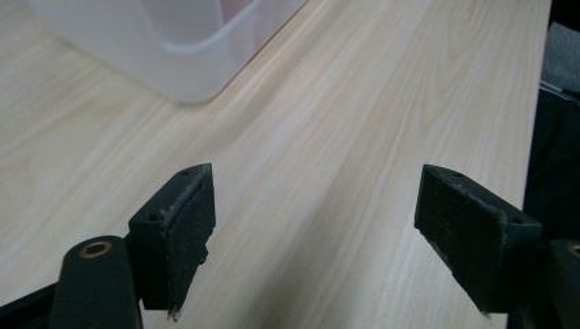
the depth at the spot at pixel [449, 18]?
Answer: approx. 26.1 cm
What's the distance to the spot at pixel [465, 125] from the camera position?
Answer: approx. 20.3 cm
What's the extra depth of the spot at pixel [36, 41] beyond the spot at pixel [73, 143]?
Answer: approx. 3.1 cm
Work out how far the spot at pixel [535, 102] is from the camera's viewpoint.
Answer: approx. 22.2 cm
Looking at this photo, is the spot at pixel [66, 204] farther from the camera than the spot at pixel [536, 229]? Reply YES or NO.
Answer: YES
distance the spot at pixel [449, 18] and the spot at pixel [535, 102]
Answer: approx. 10.1 cm
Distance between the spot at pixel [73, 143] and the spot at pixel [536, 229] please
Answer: approx. 20.2 cm
